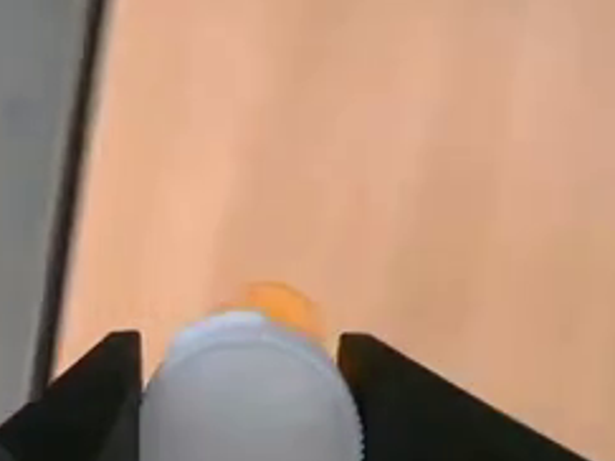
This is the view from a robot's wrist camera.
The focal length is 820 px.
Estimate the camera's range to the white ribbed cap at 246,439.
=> About 9.0 cm.
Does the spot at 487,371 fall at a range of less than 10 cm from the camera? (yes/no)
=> No.
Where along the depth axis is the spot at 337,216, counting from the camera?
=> About 27.8 cm.
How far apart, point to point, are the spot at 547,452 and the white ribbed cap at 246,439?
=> About 3.1 cm.
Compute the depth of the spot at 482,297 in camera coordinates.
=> About 27.3 cm.
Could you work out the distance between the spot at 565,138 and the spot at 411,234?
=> About 5.5 cm.
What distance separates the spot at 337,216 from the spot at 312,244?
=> About 1.2 cm.
